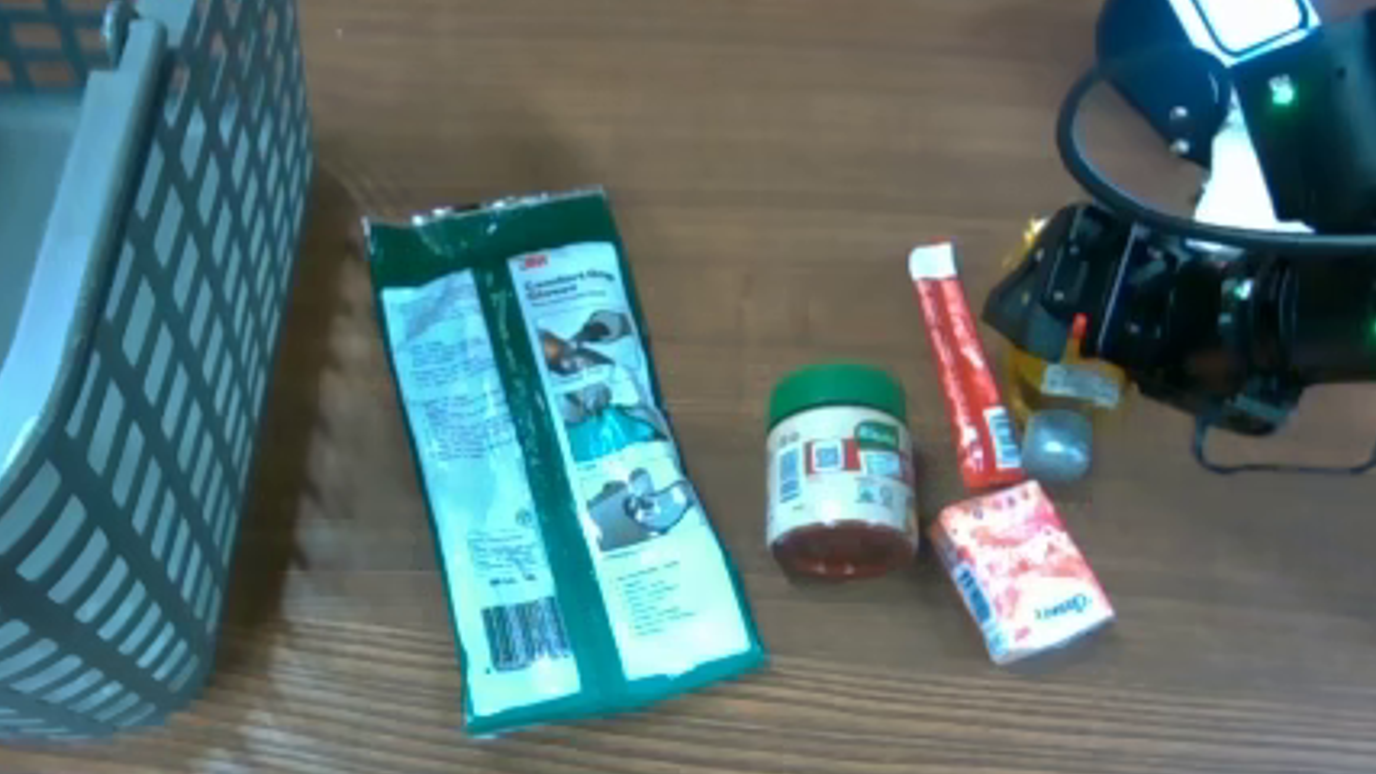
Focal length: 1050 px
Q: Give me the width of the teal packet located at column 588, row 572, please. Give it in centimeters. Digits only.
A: 12
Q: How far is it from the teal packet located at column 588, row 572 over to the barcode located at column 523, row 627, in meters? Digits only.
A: 0.04
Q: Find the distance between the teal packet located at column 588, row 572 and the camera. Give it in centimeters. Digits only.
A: 49
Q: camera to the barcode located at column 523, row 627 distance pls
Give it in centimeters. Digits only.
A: 47
